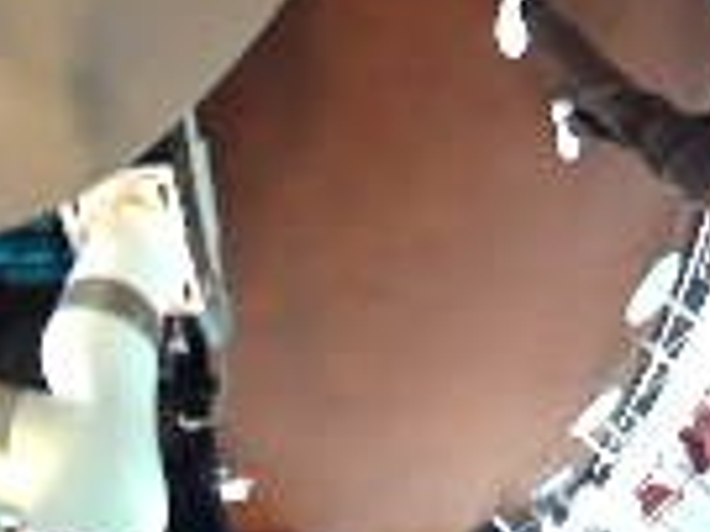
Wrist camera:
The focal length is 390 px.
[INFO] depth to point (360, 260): 58.7 inches
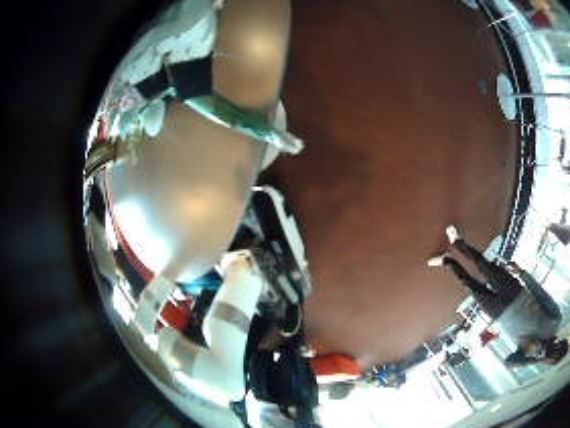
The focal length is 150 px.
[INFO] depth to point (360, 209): 40.7 inches
